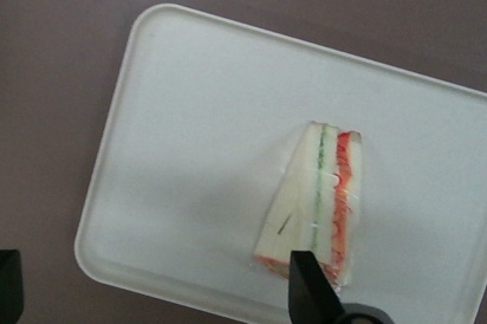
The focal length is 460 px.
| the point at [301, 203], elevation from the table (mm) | 38 |
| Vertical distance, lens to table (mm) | 423 |
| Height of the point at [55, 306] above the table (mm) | 0 |
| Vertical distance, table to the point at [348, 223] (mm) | 62 |
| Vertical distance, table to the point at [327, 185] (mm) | 41 |
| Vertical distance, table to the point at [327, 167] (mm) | 30 |
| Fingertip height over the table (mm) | 264 |
